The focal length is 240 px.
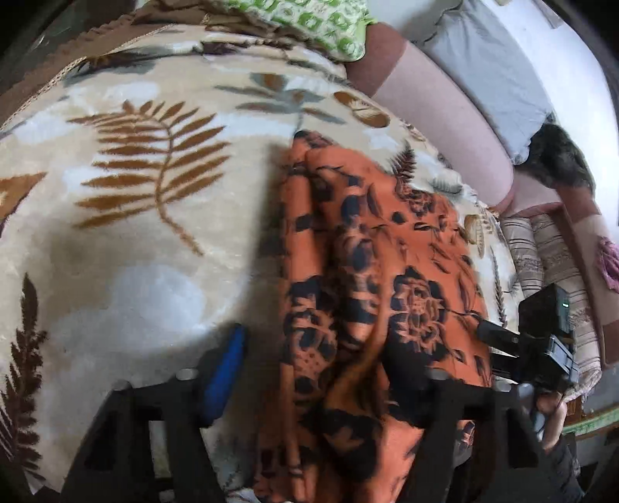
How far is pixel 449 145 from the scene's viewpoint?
0.530m

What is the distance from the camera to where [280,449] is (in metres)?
0.080

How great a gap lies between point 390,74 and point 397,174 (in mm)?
347

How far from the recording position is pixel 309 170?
0.480ft

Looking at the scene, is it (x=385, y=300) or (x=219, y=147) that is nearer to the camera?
(x=385, y=300)

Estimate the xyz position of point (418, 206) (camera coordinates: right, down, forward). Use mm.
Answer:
(101, -55, 198)

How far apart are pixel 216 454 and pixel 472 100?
3.090 ft

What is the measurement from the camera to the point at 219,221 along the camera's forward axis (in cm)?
12.9

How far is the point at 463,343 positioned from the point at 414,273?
7.5 centimetres

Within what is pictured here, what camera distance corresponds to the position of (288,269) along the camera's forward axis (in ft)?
0.377

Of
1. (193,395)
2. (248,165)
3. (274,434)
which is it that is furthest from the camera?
(248,165)

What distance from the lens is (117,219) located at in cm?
9.7

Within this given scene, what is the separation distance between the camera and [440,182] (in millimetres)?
418

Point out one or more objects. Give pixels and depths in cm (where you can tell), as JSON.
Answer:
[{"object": "green patterned pillow", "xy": [322, 23]}, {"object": "pink bolster", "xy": [436, 115], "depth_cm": 47.4}, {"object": "leaf-patterned blanket", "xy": [135, 194], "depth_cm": 10.9}]

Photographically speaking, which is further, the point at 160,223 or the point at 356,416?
the point at 160,223

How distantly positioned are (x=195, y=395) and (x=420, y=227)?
7.82 inches

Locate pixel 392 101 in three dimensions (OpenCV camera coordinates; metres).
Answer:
(0.210, -0.411, 0.465)

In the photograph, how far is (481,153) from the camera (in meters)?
0.539
